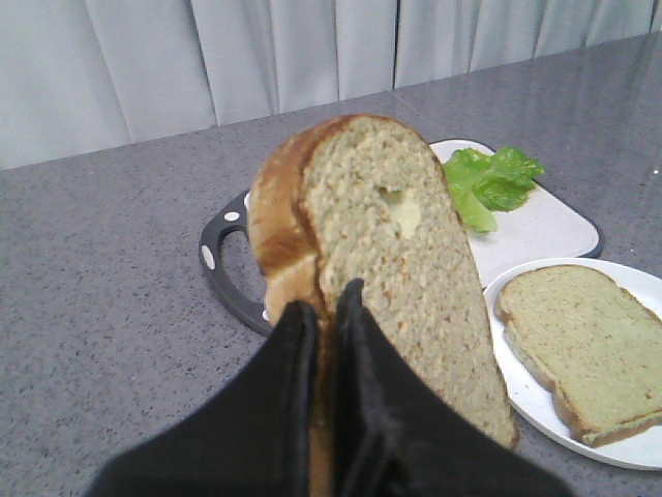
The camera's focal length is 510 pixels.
Question: Where along the depth axis is the point at [198, 22], counting from the camera? Reply in plain English.
Answer: Looks like 61.9 cm.

Question: Judging from the image, how far is the point at [368, 40] from the point at [190, 128]? Reply in plain English.
Answer: About 28.0 cm, straight-line.

Question: Is the point at [379, 184] nearer the camera than the point at [368, 40] is?
Answer: yep

Question: How far back from the point at [543, 332] is the point at [190, 128] along the optical axis? Reply in plain English.
Answer: The point at [190, 128] sits 33.0 cm further back.

